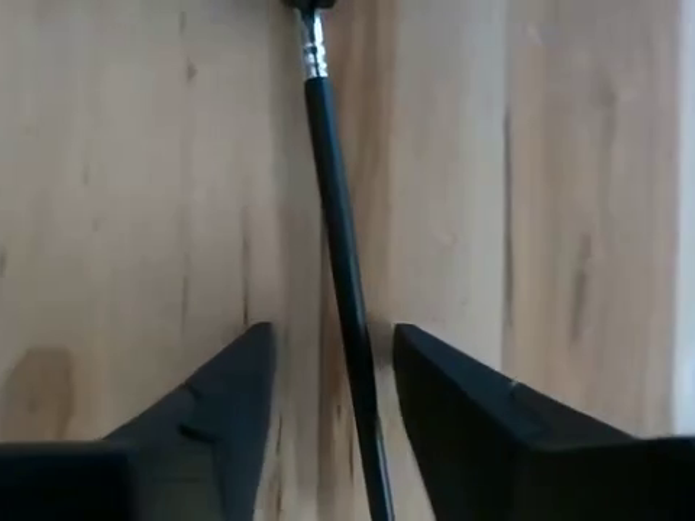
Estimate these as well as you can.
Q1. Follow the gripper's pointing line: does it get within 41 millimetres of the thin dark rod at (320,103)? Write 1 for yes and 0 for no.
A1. 0

